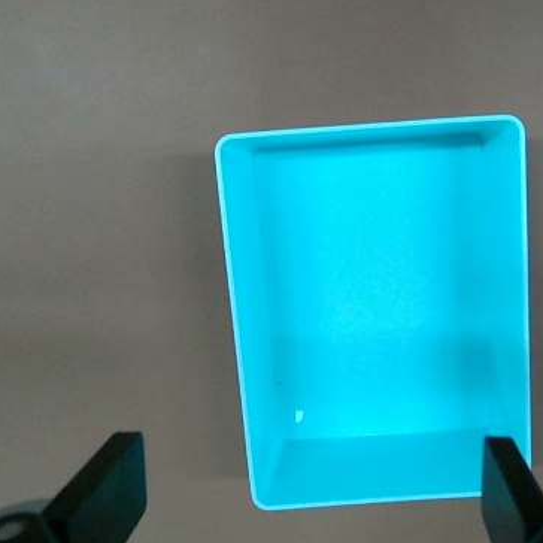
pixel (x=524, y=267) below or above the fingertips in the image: above
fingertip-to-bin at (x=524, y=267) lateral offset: 15 cm to the right
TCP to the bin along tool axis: 30 cm
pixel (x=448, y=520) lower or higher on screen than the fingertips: lower
